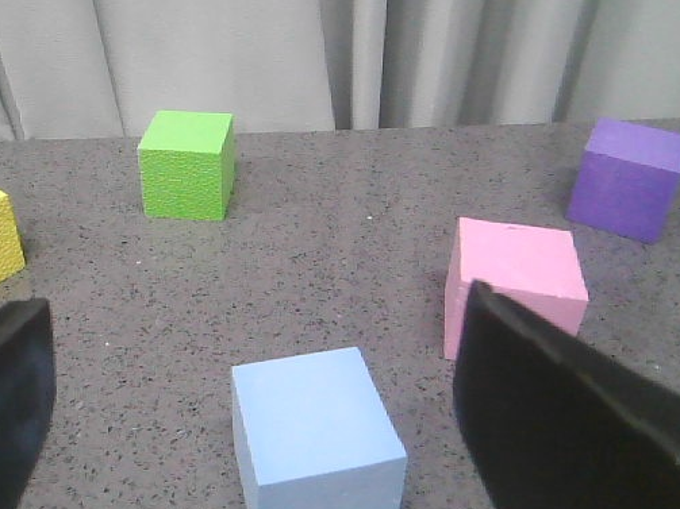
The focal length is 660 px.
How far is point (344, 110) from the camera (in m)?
0.631
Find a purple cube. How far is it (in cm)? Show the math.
Position in the image: (632, 168)
Edge pixels: (612, 231), (643, 126)
Size in the image = √((643 - 612)² + (231 - 126)²) = 109 px
Actual size ≈ 8.0 cm
Distance from the camera = focal length × actual size / size in the image = 660 × 8.0 / 109 = 48.4 cm
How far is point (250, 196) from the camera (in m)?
0.526
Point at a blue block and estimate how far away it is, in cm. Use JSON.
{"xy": [322, 458], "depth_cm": 26.3}
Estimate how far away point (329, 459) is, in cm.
26.2
